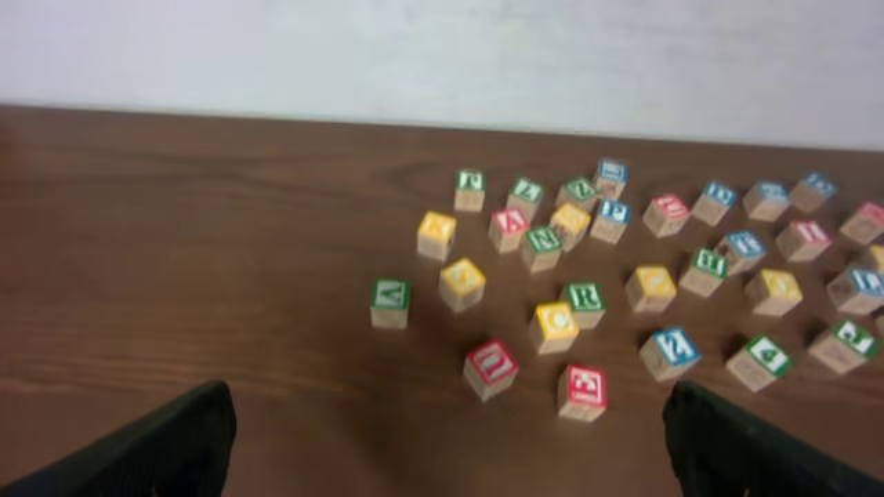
Q: gripper aperture needed for the block at pixel x=760, y=365?
A: ~4.0 cm.
